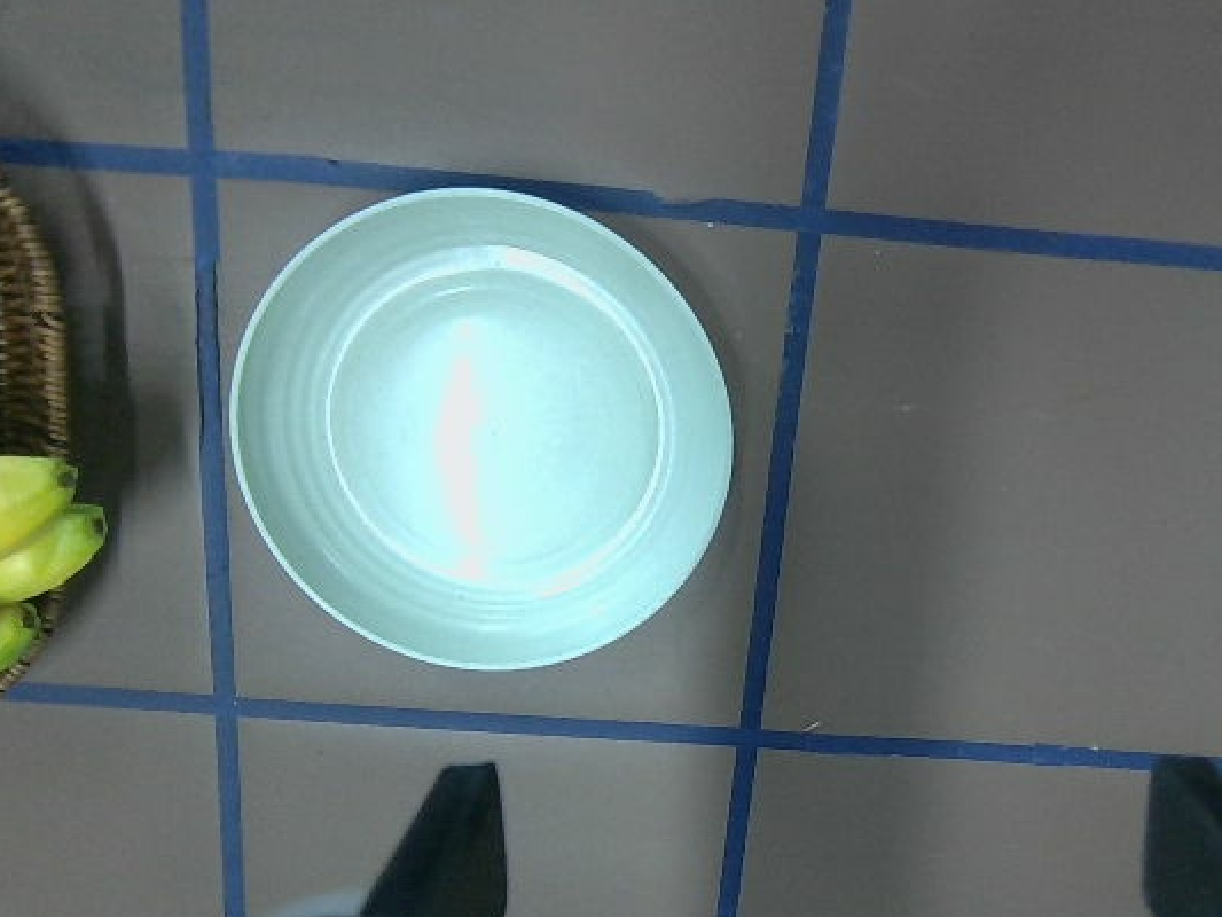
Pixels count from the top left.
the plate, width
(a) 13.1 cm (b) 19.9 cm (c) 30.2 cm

b

